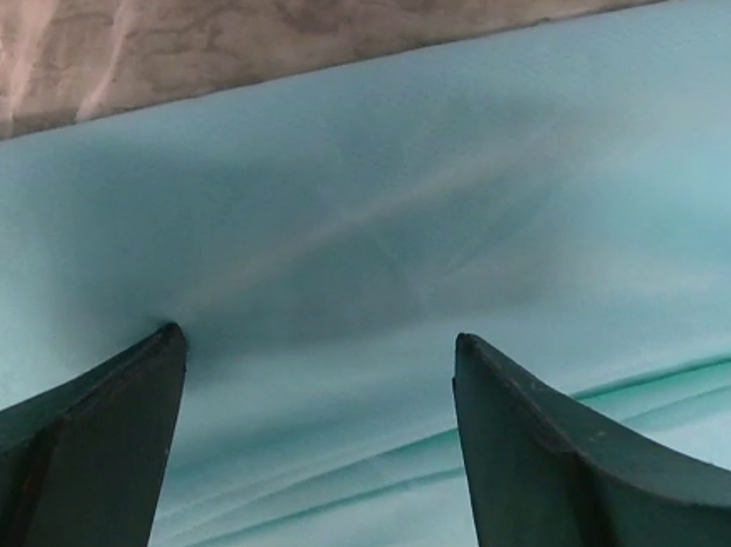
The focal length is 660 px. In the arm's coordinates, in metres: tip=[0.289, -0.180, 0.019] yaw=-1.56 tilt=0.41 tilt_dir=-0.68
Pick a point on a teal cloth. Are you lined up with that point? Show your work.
Teal cloth: at (631, 197)
Going straight down, the gripper lands at: (305, 320)
Offset right in the image ≈ 0.081 m
Offset up in the image ≈ 0.025 m
Image right, in the arm's axes = (cos(yaw), sin(yaw)) = (cos(-1.56), sin(-1.56)) = (0.011, -1.000)
Image up, in the arm's axes = (-sin(yaw), cos(yaw)) = (1.000, 0.011)
Move = offset right * image right + offset up * image up = 0.081 * (0.011, -1.000) + 0.025 * (1.000, 0.011) = (0.026, -0.081) m
Goal = tip + move = (0.289, -0.180) + (0.026, -0.081) = (0.315, -0.261) m
Distance to move = sqrt(0.026^2 + (-0.081)^2) = 0.085 m
Lined up (within 0.02 m)? 0.085 >= 0.02, so no
